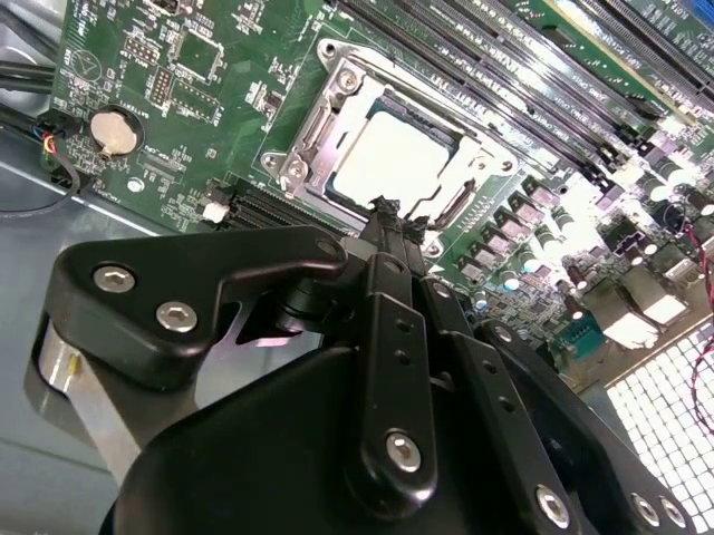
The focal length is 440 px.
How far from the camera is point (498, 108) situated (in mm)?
187

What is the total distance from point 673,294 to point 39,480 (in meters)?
0.387

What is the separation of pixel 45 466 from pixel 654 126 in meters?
0.386

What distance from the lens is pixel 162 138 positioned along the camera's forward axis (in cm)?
20.3

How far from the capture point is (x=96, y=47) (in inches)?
7.11

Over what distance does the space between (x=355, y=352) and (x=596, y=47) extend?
0.161 meters

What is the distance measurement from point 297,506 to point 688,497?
206 mm

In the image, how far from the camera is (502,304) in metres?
0.254

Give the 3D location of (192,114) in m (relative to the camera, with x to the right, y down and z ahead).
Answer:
(-0.072, -0.067, 0.196)

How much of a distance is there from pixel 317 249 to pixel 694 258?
20.6cm

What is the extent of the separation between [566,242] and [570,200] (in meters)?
0.025

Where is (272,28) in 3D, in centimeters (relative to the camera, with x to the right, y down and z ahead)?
(-3.3, -9.4, 17.4)

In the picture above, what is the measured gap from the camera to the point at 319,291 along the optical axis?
0.354 ft

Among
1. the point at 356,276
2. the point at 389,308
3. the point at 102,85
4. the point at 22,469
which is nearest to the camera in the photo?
the point at 389,308

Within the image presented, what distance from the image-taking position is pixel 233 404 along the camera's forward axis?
6.7cm

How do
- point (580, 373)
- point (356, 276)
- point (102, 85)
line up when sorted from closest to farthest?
point (356, 276)
point (102, 85)
point (580, 373)

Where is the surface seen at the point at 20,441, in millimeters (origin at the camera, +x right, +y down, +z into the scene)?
(-211, 112, 276)

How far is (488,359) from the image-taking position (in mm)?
95

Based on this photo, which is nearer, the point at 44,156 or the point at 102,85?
the point at 102,85

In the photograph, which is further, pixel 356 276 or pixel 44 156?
pixel 44 156

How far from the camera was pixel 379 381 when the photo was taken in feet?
0.241

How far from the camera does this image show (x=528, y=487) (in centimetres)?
6.5

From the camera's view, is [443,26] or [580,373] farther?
[580,373]
